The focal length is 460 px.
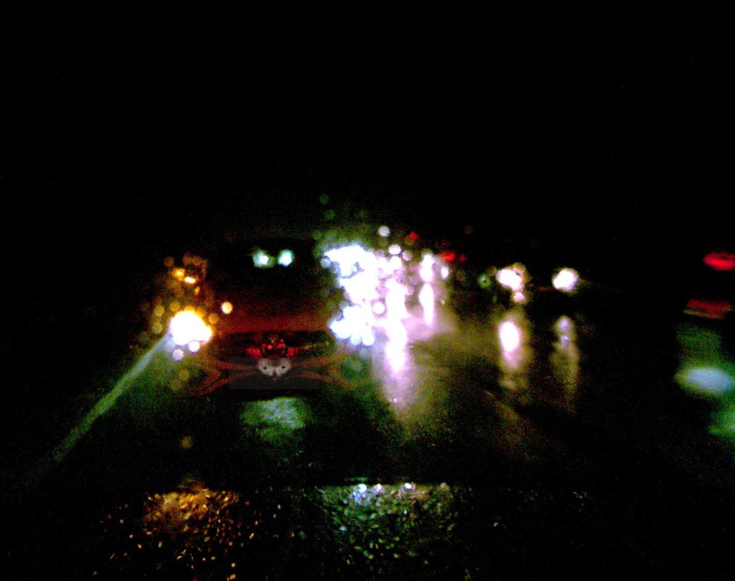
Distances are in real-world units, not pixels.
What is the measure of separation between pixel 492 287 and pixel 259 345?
9308 mm

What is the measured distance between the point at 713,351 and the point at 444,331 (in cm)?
494

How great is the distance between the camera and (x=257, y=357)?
12.3 feet

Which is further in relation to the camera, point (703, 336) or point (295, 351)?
point (295, 351)

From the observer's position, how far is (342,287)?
15.2 ft

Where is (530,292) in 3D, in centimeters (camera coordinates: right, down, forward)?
(371, 1, 1134)

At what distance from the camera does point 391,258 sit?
21.6m

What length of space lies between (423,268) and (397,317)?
1294 centimetres

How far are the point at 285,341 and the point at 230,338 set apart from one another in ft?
1.51

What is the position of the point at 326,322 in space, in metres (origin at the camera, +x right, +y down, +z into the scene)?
(-0.37, 0.29, 4.18)

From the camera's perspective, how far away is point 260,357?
3.75 meters

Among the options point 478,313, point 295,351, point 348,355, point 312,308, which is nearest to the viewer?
point 295,351

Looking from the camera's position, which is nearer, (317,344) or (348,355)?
(317,344)

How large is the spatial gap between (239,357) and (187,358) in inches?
22.7

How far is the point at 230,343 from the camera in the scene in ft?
12.2

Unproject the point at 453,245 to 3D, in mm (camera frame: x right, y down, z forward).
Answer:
(12290, -6535, 68726)

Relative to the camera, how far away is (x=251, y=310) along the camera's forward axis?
431 cm

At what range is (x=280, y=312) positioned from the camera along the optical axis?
4.23 meters

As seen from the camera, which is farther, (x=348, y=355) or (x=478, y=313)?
(x=478, y=313)

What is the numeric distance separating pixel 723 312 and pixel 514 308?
30.0ft

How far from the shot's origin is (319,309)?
4.48 m

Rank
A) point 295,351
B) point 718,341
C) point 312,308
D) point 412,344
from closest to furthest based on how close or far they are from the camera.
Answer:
point 718,341
point 295,351
point 312,308
point 412,344

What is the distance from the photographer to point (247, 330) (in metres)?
3.87
